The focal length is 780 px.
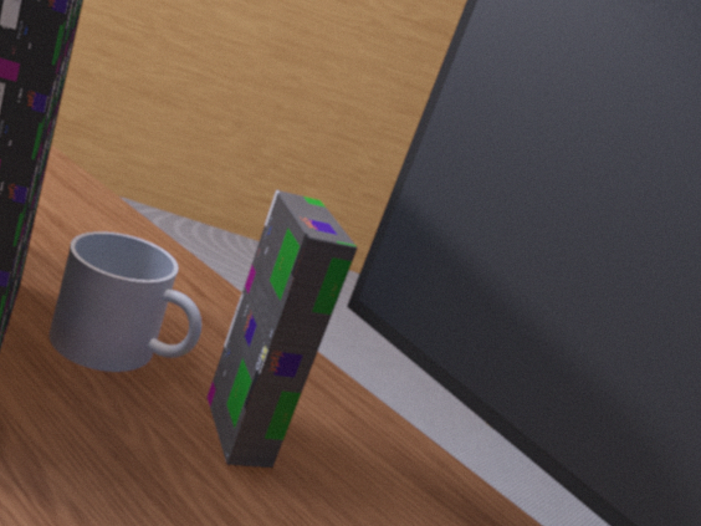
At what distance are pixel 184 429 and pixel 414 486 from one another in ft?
0.60

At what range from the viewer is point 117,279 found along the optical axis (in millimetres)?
571

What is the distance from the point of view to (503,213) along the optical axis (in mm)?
488

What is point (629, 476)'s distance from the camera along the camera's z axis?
43.0 centimetres

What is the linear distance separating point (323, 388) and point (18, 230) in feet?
1.08

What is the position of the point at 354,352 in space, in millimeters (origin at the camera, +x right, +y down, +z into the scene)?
(15, 325, 2825)

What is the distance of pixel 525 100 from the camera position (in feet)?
1.57

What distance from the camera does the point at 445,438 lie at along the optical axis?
2497mm

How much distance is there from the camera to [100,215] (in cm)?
86.9

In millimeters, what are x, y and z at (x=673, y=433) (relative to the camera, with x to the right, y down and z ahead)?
(170, 90, 413)

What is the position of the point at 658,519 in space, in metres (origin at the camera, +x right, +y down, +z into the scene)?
(0.164, 0.137, 0.418)

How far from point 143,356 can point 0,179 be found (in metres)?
0.23

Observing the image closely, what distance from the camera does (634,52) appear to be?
0.43 meters

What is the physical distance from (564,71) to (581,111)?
0.03 m

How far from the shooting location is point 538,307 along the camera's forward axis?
1.543ft

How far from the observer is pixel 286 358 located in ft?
1.72
